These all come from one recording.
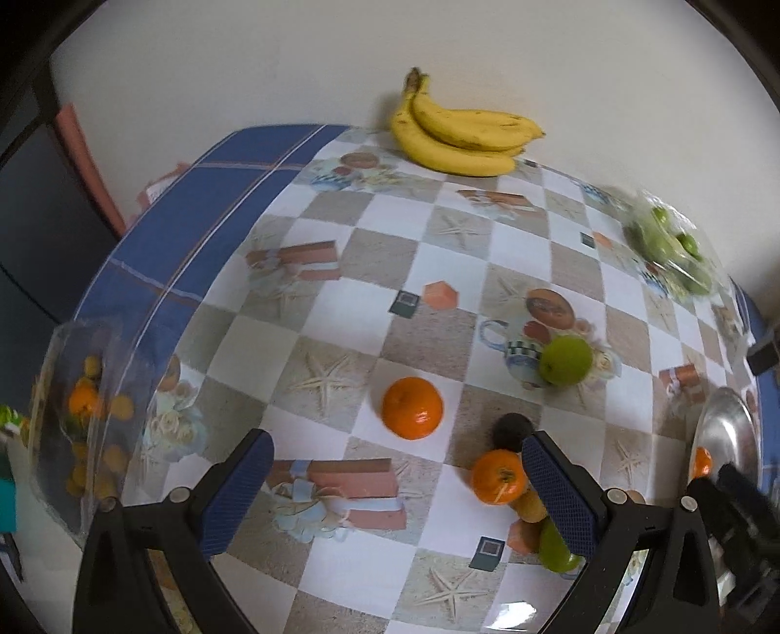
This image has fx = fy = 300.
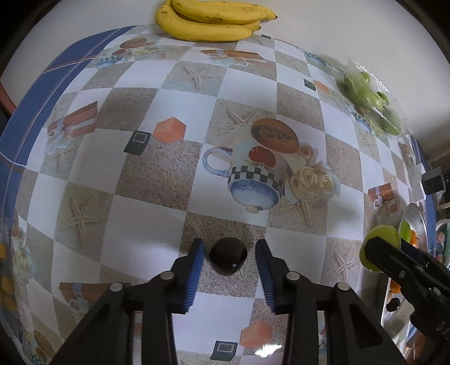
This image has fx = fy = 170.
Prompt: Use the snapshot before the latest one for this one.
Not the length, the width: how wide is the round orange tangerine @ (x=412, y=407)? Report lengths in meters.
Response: 0.038

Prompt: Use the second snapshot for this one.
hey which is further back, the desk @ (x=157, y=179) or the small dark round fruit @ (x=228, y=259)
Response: desk

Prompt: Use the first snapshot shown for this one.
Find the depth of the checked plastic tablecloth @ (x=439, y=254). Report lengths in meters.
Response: 0.265

